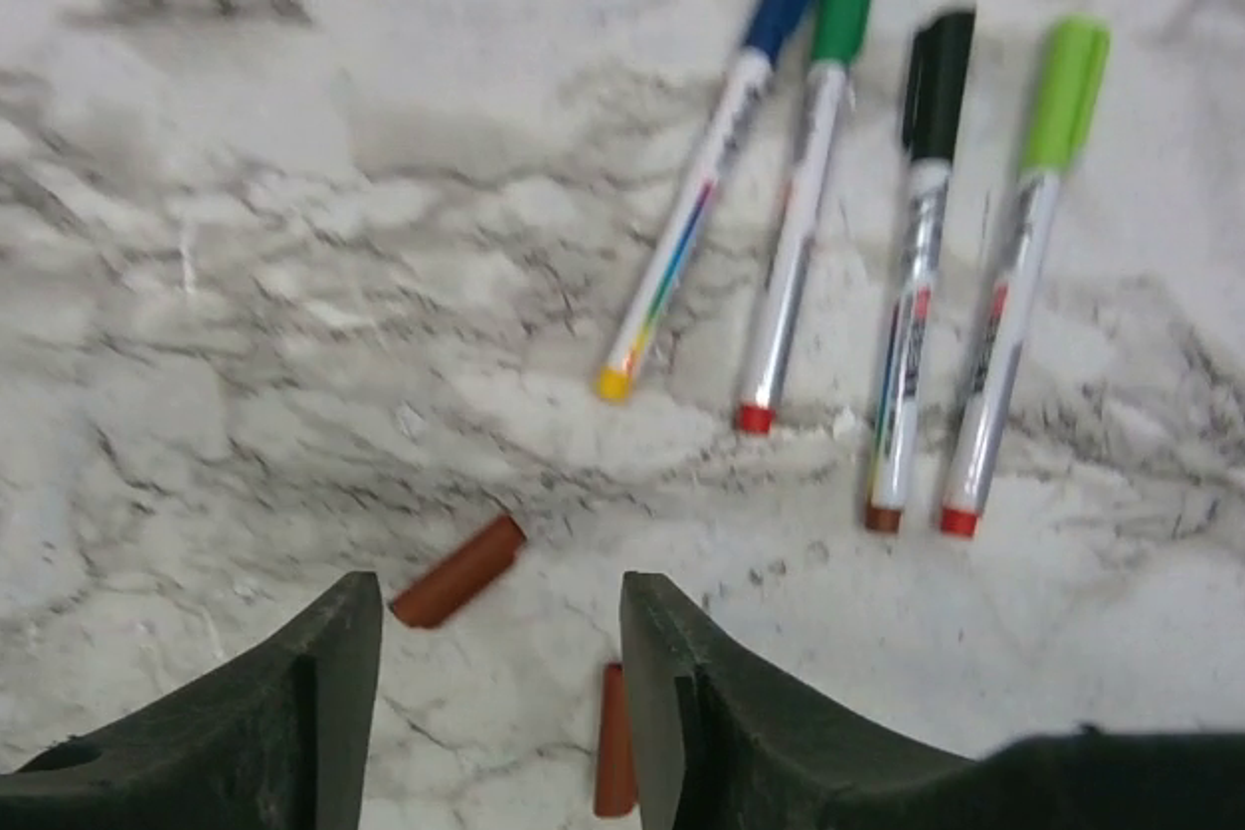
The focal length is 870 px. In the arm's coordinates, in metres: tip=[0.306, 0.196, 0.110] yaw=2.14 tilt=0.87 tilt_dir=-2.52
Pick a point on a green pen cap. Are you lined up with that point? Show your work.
Green pen cap: at (1072, 74)
Where the gripper would land if it went straight down: (536, 546)
Error right in the image: about 0.142 m
Error up in the image: about 0.126 m
Image right, in the arm's axes = (cos(yaw), sin(yaw)) = (cos(2.14), sin(2.14)) = (-0.539, 0.842)
Image up, in the arm's axes = (-sin(yaw), cos(yaw)) = (-0.842, -0.539)
Move = error right * image right + error up * image up = 0.142 * (-0.539, 0.842) + 0.126 * (-0.842, -0.539) = (-0.183, 0.052) m
Target = tip + move = (0.306, 0.196) + (-0.183, 0.052) = (0.123, 0.248) m
Length of the move = sqrt((-0.183)^2 + 0.052^2) = 0.190 m
Lined up (within 0.02 m)? 0.190 >= 0.02, so no
